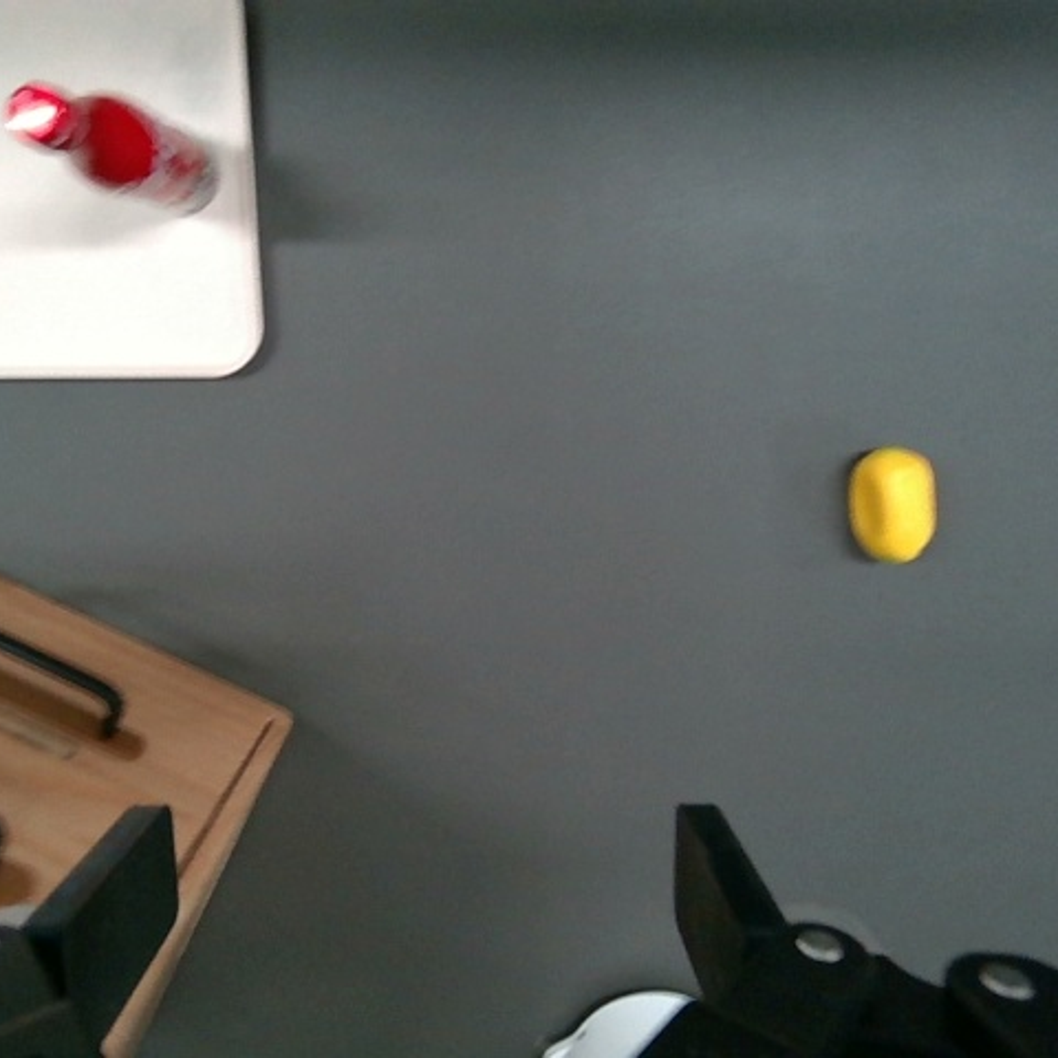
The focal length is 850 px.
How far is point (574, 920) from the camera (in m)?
0.72
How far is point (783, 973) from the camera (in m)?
0.09
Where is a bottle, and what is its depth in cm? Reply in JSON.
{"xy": [128, 153], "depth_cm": 44.8}
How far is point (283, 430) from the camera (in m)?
0.62
